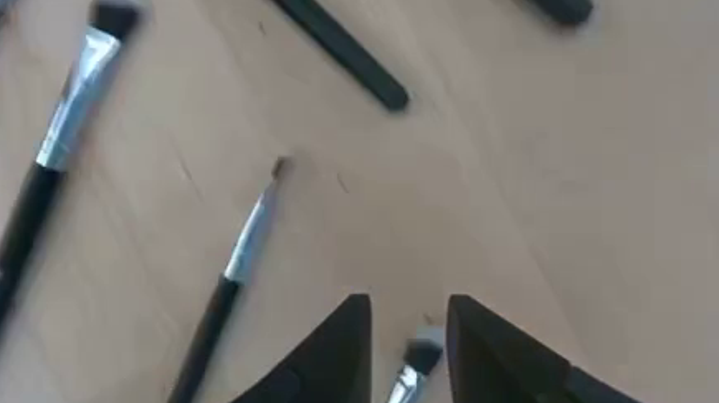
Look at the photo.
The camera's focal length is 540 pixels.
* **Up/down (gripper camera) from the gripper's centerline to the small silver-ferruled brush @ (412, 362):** Down
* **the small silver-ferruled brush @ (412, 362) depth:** 15.1cm
